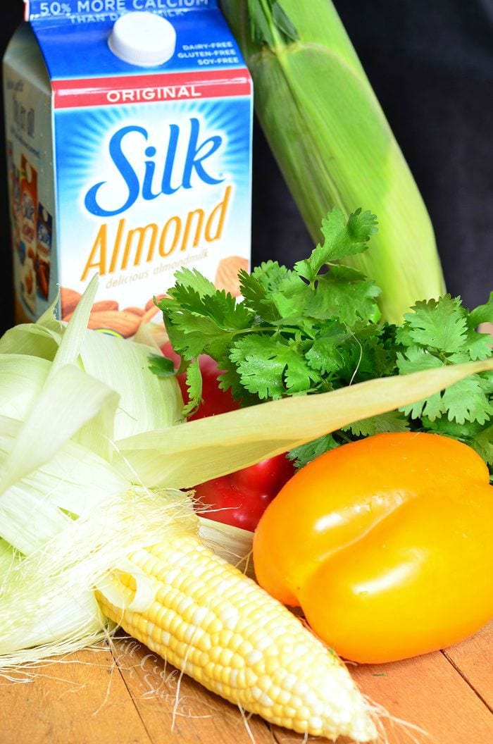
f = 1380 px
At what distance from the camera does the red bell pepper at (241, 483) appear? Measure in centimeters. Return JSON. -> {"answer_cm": 59.2}
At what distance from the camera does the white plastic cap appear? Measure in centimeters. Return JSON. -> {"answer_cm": 67.8}
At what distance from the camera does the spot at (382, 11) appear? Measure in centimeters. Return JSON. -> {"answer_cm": 82.5}
